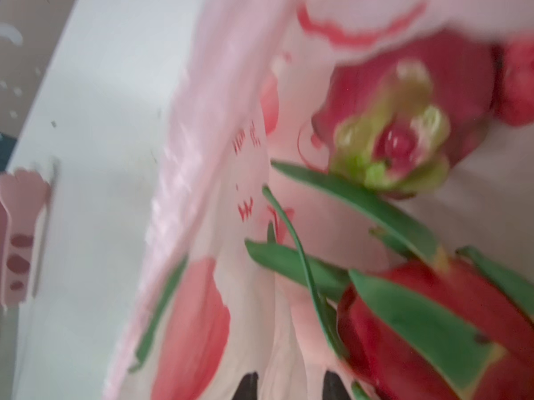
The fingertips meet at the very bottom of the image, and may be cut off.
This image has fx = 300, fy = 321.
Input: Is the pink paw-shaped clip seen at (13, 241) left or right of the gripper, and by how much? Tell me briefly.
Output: 269mm left.
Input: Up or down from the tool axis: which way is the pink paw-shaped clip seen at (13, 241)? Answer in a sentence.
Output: It's down in the gripper's frame.
